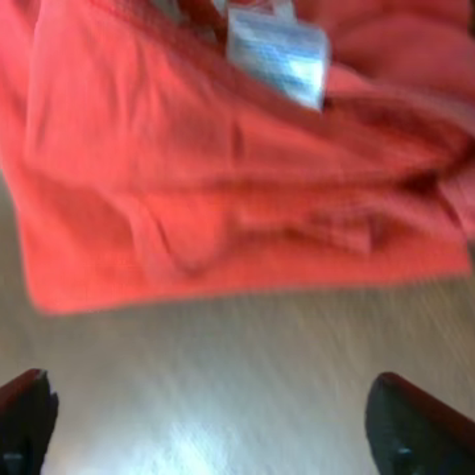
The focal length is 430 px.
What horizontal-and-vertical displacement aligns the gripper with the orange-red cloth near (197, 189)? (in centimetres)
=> 1 cm to the left, 2 cm up
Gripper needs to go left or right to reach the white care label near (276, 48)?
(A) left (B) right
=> B
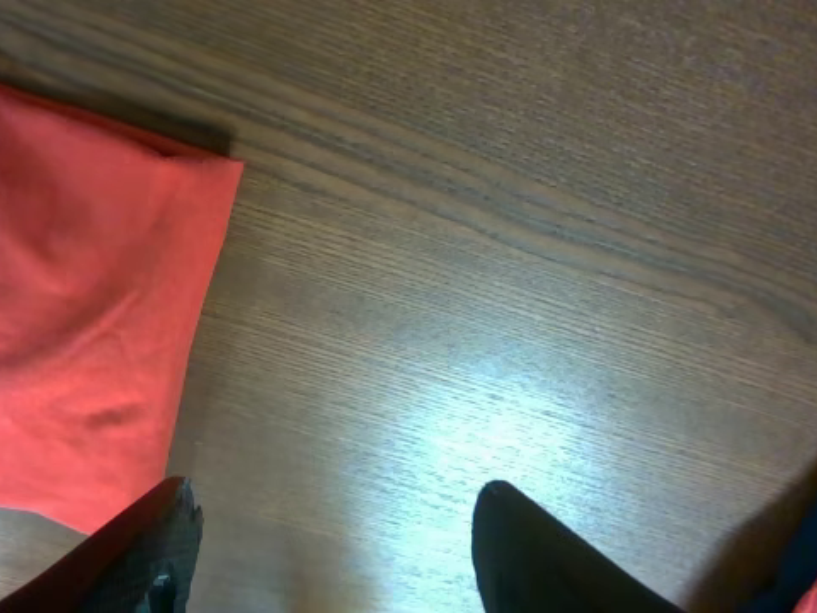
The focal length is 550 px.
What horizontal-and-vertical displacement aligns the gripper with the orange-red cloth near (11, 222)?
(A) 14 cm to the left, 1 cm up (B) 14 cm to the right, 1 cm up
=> A
